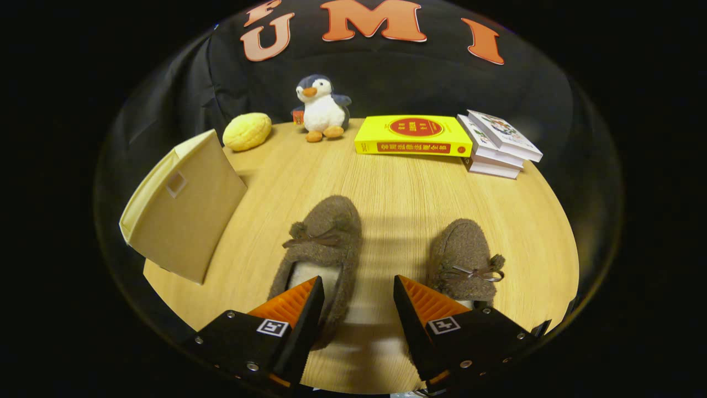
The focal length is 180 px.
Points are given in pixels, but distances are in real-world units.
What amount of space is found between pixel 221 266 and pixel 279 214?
15.8cm

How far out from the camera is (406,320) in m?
0.089

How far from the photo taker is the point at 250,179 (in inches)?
14.77

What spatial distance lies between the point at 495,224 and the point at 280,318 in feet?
1.107

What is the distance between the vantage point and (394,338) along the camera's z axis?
0.534 feet

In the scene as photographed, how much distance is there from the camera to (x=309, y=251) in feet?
0.544

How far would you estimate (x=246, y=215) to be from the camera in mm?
302

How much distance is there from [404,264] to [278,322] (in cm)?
20.0

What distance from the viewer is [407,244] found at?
0.836 ft

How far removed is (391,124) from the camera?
414 millimetres

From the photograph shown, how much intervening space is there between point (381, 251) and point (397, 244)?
0.028 meters

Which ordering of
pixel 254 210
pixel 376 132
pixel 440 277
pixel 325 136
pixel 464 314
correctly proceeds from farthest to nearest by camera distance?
1. pixel 325 136
2. pixel 376 132
3. pixel 254 210
4. pixel 440 277
5. pixel 464 314

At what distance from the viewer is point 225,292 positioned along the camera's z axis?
19.9cm

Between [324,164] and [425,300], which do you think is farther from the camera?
[324,164]

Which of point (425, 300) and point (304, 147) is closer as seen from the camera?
point (425, 300)

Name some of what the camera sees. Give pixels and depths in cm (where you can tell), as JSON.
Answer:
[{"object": "beige fabric storage box", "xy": [185, 207]}, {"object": "yellow book", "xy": [413, 136], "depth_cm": 35.4}, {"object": "wooden table", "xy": [398, 187], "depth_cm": 33.1}, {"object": "yellow bun-shaped toy", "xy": [247, 131], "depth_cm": 42.3}, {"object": "plush penguin", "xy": [322, 108], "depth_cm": 40.6}]

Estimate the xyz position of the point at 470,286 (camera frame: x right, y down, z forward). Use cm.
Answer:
(10.4, 8.5, 12.9)

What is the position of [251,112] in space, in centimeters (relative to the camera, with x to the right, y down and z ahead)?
(-58.9, -58.7, 73.1)
